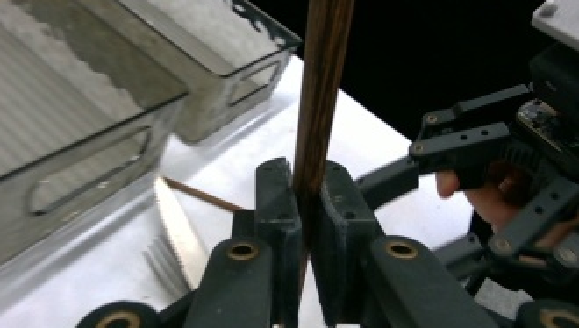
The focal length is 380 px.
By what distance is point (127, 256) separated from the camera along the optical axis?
0.235m

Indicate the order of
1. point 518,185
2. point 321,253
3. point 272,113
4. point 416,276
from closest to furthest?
point 416,276 < point 321,253 < point 518,185 < point 272,113

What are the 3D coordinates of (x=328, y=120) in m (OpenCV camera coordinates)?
(0.008, -0.009, 0.077)

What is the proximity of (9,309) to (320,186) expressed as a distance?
0.192 metres

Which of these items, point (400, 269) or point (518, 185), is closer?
point (400, 269)

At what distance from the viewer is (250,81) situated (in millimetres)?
341

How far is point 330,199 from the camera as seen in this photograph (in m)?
0.086

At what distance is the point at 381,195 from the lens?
0.203 m

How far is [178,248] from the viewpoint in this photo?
23.8 centimetres

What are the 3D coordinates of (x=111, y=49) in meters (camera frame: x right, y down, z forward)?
(-0.130, -0.083, 0.268)

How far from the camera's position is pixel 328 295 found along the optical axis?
0.082m

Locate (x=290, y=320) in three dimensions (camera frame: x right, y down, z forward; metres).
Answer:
(0.000, 0.033, 0.080)

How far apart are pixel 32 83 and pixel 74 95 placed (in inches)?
1.25

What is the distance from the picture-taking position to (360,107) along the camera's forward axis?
1.715ft

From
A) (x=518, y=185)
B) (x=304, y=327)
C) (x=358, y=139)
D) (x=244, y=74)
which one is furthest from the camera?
(x=358, y=139)

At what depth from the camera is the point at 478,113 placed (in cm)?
21.2

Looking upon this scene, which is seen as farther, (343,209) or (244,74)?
(244,74)

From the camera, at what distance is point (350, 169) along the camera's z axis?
1.363 ft

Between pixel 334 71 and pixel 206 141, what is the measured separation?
0.284 m

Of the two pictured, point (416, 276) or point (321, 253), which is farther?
point (321, 253)

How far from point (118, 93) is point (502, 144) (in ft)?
0.852

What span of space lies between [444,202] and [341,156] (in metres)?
0.138
